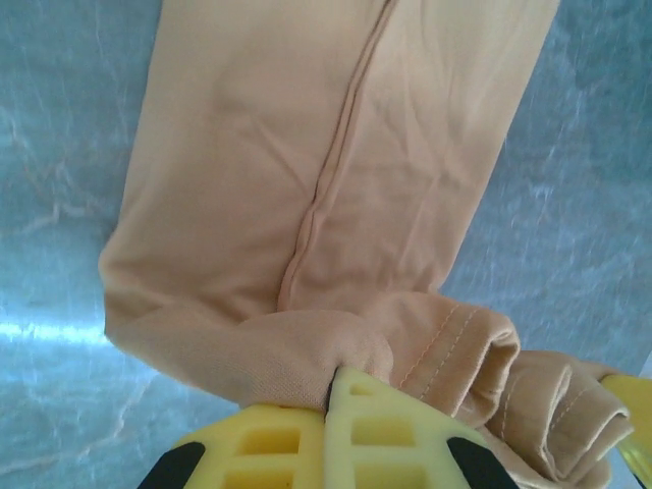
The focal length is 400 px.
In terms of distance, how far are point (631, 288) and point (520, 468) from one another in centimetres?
37.7

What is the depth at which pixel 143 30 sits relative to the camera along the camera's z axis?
15.9 centimetres

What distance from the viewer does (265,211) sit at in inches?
8.08

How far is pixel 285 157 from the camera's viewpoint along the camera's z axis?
0.665 ft

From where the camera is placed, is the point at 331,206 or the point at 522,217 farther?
the point at 522,217

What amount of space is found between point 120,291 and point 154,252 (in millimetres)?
23

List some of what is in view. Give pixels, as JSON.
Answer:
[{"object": "stitched hem", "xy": [459, 341]}]

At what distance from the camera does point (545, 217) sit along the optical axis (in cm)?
32.0

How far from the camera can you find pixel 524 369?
0.557 feet

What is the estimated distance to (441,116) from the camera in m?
0.241

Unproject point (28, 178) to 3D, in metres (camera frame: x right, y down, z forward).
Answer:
(-0.115, -0.026, 0.156)

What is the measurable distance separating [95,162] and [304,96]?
9.9cm

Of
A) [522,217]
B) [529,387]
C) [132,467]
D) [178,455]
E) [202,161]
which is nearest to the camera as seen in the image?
[178,455]

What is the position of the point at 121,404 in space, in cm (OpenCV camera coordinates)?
(-10.2, 8.1, 20.3)

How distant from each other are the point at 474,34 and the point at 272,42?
0.127 metres

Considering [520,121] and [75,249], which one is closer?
[75,249]

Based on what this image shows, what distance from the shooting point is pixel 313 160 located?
21.0cm

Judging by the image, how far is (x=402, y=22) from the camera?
0.210 meters
